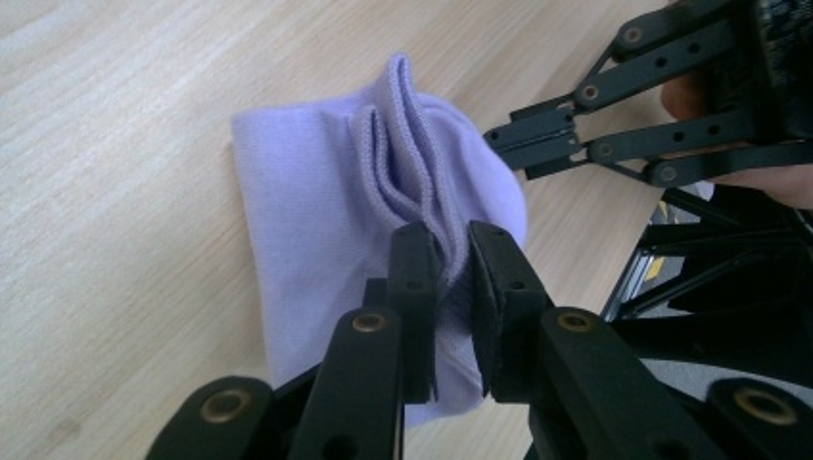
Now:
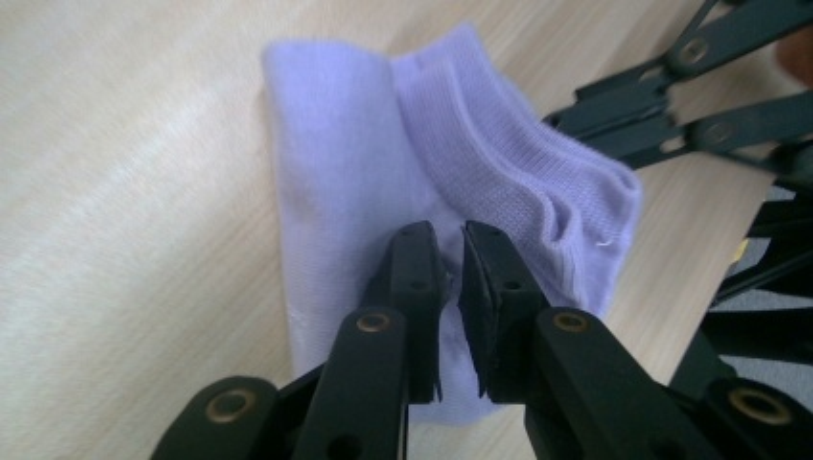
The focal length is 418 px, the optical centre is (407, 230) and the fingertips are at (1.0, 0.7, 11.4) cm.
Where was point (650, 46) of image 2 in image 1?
[569, 85]
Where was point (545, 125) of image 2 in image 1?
[483, 139]
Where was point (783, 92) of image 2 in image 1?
[659, 122]
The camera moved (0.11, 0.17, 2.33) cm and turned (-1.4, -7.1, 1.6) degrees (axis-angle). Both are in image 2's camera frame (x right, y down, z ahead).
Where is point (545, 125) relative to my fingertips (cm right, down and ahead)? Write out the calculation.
Match in image 1: (483, 139)
Lens distortion: small
Without the rotation = (483, 139) rotated by (1.4, 7.1, -1.6) degrees = (536, 122)
Disparity in x = 536 - 545 = -9 px, too small to triangulate
Estimated depth ≈ 11.9 cm
Right of the camera = (x - centre x) × depth / focal length = (545 - 407) × 11.9 / 418 = 3.9 cm
Down from the camera = (y - centre y) × depth / focal length = (125 - 230) × 11.9 / 418 = -3.0 cm
From the fingertips = (right, down, depth) - fingertips = (3.9, -3.0, 11.9) - (1.0, 0.7, 11.4) = (2.9, -3.7, 0.5) cm
Would closing now pinch that exact spot? no
